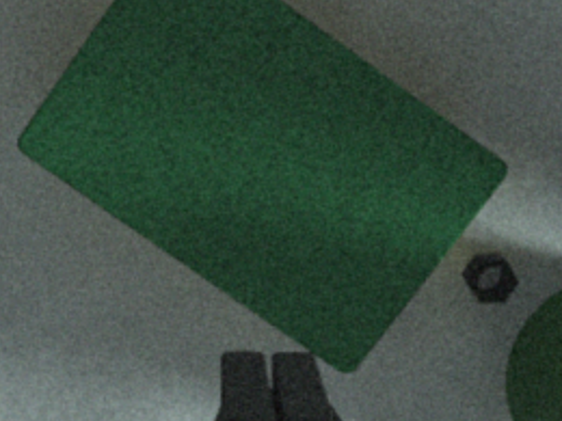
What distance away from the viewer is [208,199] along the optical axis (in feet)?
0.714

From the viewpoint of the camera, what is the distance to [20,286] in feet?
0.843

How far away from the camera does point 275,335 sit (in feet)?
0.882

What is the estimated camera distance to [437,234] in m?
0.226

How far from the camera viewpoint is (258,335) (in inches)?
10.56

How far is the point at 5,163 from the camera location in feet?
0.811

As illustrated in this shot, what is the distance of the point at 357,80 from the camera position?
21.4 cm

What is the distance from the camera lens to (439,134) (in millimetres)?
220

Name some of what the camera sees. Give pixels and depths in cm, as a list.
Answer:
- nut (500, 288): 26.8 cm
- sponge (260, 152): 21.6 cm
